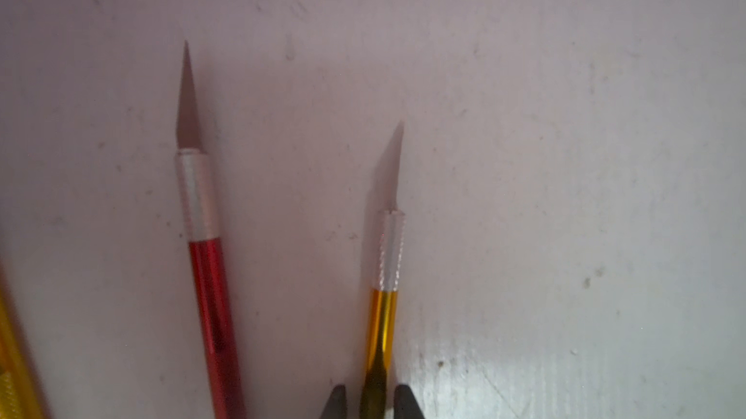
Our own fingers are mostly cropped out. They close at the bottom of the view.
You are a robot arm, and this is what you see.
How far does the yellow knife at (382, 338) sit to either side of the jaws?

right: 0.003 m

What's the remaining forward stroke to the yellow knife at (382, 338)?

0.007 m

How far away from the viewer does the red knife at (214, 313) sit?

0.084 m

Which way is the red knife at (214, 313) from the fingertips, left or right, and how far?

left: 0.040 m

